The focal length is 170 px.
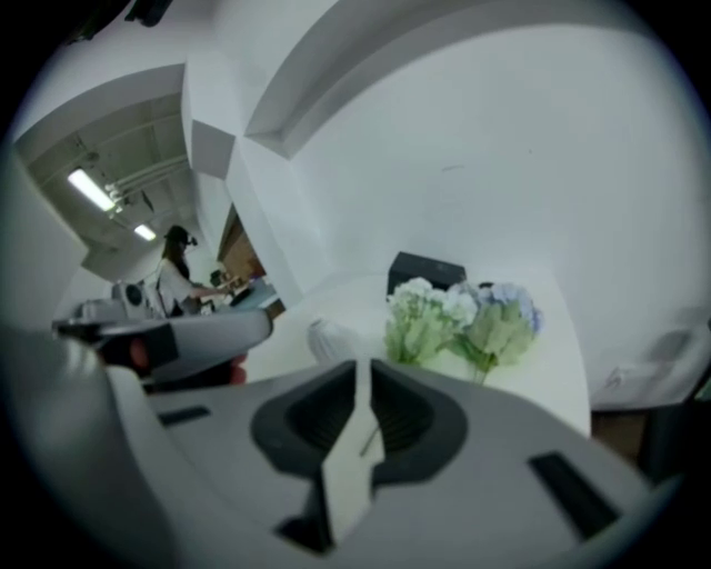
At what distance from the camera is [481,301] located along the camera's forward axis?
0.736 ft

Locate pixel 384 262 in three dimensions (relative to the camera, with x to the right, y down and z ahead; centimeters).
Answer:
(9.5, -5.9, 58.1)

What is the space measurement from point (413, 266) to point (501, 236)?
0.738 ft

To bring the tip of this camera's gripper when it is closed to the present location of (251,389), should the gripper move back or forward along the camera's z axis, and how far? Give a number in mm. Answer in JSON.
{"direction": "back", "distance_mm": 48}

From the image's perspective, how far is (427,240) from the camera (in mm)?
445

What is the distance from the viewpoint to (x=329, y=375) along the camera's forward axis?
3.37 inches

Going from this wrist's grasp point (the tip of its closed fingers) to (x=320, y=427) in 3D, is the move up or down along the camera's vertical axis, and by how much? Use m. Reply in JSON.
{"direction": "down", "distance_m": 0.024}

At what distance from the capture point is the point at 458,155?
286 mm

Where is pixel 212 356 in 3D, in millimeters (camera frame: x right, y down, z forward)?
(-74, 39, 65)

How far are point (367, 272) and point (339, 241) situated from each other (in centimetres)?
17.1

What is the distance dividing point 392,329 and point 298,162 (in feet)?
2.331

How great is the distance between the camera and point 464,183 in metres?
0.311

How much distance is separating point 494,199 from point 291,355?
59.3cm

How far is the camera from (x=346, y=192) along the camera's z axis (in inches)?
20.81

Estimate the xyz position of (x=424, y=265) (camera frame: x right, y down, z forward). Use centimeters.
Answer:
(17.2, -3.8, 41.3)

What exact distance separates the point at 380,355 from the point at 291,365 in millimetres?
206

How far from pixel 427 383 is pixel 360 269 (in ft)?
2.032

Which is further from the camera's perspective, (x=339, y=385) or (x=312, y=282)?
(x=312, y=282)

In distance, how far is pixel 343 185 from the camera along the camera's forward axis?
51.8 centimetres

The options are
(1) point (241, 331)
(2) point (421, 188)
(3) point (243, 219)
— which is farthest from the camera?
(3) point (243, 219)

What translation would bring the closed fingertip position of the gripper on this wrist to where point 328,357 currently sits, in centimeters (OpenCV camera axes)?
(-3.7, 6.3, 13.0)

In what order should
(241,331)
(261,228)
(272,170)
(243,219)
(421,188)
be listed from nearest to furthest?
(241,331), (421,188), (272,170), (261,228), (243,219)

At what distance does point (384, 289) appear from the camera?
0.512 meters

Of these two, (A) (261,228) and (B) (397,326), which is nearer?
(B) (397,326)

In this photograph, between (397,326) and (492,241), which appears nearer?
(397,326)

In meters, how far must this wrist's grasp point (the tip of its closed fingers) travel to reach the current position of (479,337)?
0.205

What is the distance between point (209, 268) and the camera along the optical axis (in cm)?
416.7
